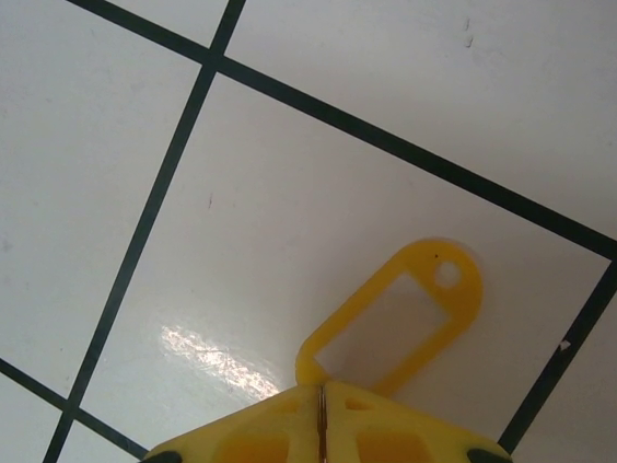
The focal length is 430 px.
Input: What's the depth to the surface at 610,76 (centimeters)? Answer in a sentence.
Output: The depth is 8.5 centimetres.
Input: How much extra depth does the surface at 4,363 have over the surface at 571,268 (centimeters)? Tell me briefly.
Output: 3.2 centimetres farther.
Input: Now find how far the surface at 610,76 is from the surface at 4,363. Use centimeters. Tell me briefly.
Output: Close to 16.5 centimetres.
